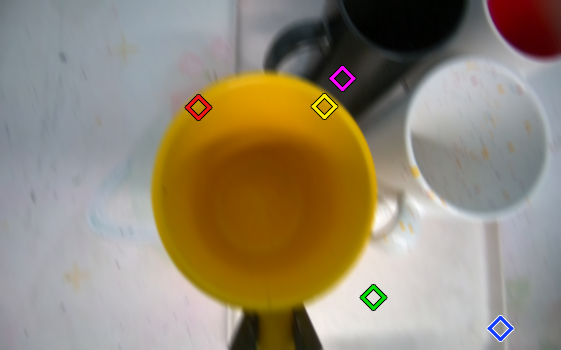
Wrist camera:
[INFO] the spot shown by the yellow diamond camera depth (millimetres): 75
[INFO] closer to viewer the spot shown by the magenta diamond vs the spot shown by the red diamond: spot shown by the red diamond
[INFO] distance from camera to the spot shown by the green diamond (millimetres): 198
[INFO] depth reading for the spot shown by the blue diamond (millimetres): 205
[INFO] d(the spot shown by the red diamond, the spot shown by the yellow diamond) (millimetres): 47
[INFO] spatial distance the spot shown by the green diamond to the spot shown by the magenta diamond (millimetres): 193
